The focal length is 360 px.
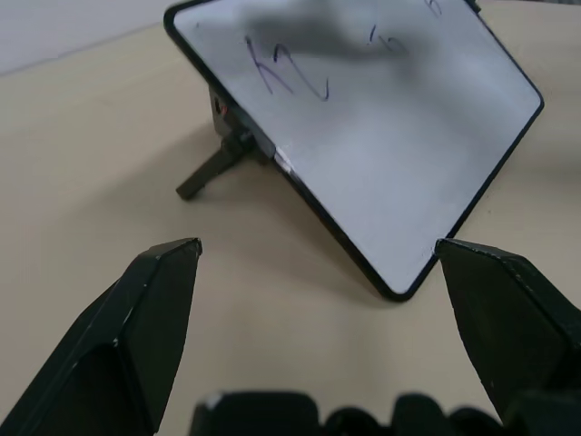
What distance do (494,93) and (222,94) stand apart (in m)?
0.24

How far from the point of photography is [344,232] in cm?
18.5

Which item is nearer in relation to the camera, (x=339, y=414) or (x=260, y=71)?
(x=339, y=414)

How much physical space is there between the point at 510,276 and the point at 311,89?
165 mm

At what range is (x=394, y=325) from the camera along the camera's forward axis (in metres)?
0.18

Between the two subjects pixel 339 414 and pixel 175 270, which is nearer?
pixel 339 414

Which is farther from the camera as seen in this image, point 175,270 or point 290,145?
point 290,145

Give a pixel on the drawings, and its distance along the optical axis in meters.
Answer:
[290,74], 0.204 meters

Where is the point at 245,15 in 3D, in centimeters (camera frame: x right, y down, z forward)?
(-2.6, -11.7, 20.4)

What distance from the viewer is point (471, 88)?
28.3cm

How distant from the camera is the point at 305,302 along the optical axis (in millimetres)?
197

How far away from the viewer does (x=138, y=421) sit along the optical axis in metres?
0.07

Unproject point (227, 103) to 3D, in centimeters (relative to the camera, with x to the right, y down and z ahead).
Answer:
(-3.1, -5.8, 17.8)

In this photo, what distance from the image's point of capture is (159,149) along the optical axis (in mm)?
321

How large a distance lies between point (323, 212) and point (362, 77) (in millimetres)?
105

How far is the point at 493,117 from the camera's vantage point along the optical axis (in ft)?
0.93

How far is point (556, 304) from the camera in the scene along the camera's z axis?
0.06 metres

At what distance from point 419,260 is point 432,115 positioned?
11.0cm
